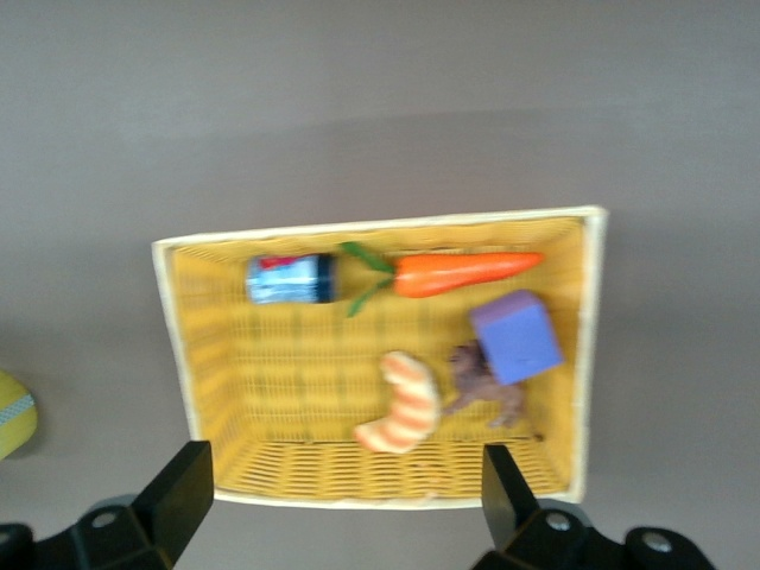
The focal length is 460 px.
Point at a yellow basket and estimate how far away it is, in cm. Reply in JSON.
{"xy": [280, 379], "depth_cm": 50.7}
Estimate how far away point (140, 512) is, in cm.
11.3
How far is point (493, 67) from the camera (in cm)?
41.7
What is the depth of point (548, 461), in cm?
48.1
